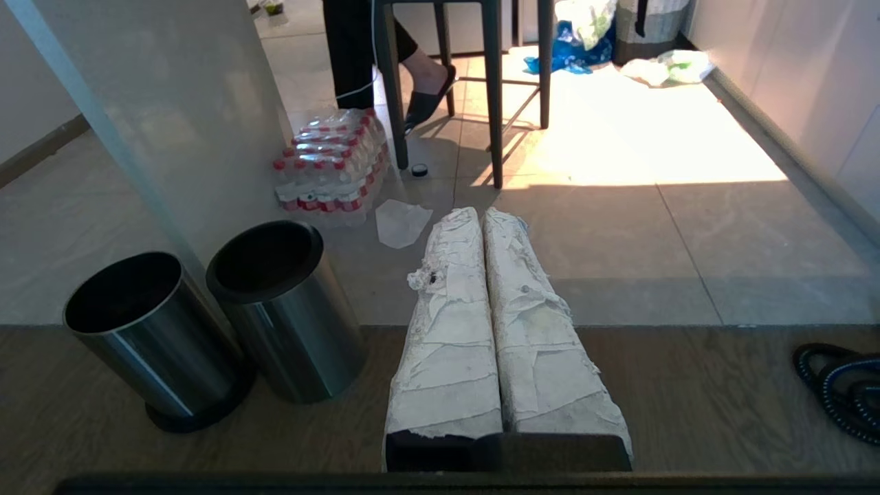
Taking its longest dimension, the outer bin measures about 370 mm.
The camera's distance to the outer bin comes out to 728 mm.
